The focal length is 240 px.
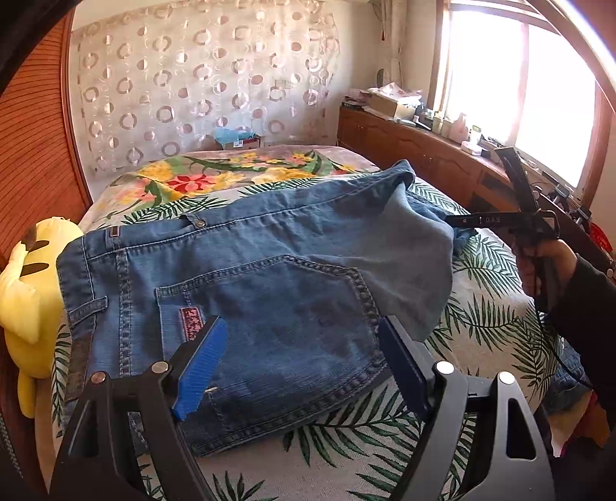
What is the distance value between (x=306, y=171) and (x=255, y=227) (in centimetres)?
93.4

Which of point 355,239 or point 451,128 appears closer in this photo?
point 355,239

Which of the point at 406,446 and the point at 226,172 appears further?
the point at 226,172

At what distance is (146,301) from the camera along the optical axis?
163 millimetres

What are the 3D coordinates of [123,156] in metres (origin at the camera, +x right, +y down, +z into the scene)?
(-1.422, -0.810, 1.357)

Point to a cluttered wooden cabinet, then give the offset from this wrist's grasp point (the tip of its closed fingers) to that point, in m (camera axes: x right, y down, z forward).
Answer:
(416, 142), offset (0.769, -0.818, 1.201)

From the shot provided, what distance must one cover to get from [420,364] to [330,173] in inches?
44.10

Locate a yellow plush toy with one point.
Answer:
(27,301)

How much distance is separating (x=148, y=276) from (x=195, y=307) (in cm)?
5.6

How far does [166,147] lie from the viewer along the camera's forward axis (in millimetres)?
1509

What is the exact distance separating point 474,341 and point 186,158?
1362 millimetres

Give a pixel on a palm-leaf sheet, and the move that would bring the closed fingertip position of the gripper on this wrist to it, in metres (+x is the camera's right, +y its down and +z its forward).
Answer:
(492, 308), offset (0.226, 0.024, 0.080)

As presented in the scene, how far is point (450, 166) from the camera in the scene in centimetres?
116.5

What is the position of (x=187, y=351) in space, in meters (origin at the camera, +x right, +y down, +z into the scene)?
(-0.045, 0.036, 0.080)

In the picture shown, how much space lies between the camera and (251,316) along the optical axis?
169mm

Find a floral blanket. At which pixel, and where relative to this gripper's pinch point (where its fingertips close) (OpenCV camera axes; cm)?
(216, 177), offset (-39.5, -40.6, 86.8)

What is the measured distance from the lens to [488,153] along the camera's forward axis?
1.057 metres

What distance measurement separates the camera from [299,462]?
11.1cm

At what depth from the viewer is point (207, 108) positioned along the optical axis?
1.474 metres

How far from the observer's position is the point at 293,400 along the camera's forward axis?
0.388ft

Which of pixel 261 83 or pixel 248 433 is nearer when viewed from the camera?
pixel 248 433
